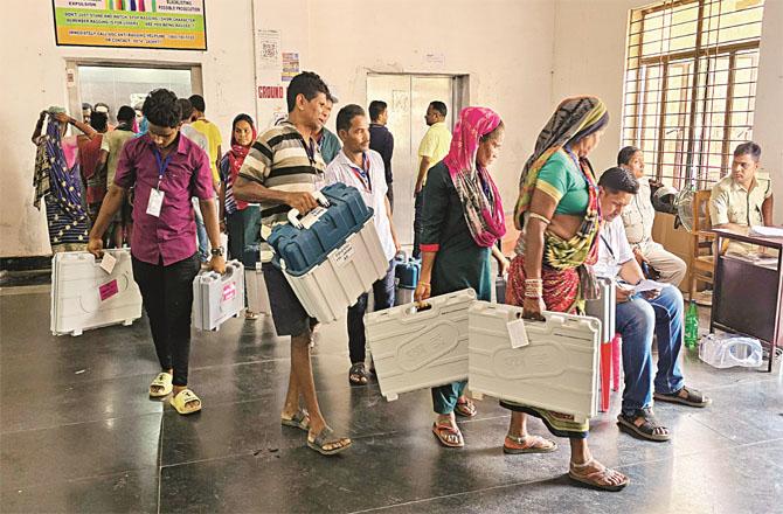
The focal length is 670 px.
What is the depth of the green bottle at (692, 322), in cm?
448.0
